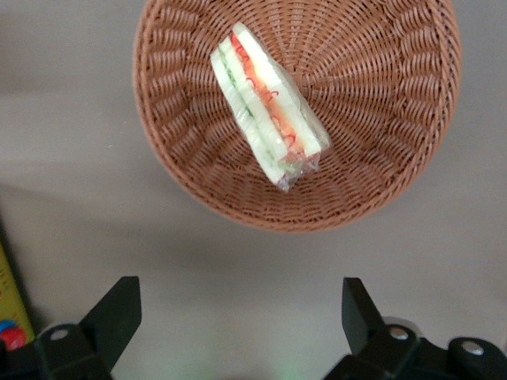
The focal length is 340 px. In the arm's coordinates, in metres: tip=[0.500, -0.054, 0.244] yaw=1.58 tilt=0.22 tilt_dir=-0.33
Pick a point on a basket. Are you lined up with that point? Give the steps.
Basket: pixel (362, 30)
Where the gripper would land: (272, 141)
Error right in the image ≈ 0.087 m
Error up in the image ≈ 0.114 m
Image right, in the arm's axes = (cos(yaw), sin(yaw)) = (cos(1.58), sin(1.58)) = (-0.009, 1.000)
Image up, in the arm's axes = (-sin(yaw), cos(yaw)) = (-1.000, -0.009)
Move = error right × image right + error up × image up = 0.087 × (-0.009, 1.000) + 0.114 × (-1.000, -0.009) = (-0.115, 0.086) m
Target = tip + move = (0.500, -0.054) + (-0.115, 0.086) = (0.385, 0.032) m
Distance to move = √((-0.115)² + 0.086²) = 0.144 m
Lined up (within 0.02 m)? 0.144 ≥ 0.02, so no
